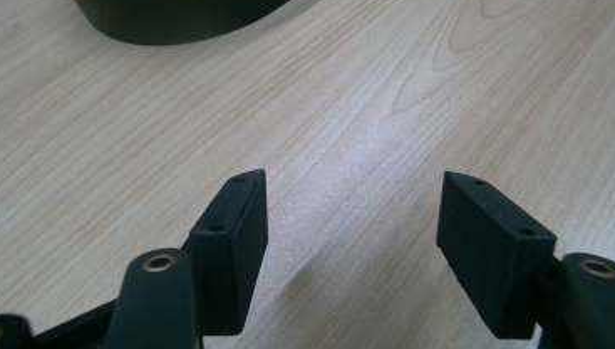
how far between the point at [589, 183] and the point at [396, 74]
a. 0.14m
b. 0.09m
b. 0.09m
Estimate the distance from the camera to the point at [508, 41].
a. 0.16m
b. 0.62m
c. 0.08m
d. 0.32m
a. 0.16m
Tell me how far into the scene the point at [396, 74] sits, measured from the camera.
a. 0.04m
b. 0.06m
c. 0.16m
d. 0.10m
c. 0.16m
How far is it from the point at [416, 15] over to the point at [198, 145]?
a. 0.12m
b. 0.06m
a. 0.12m
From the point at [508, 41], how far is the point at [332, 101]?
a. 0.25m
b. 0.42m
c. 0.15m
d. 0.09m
d. 0.09m
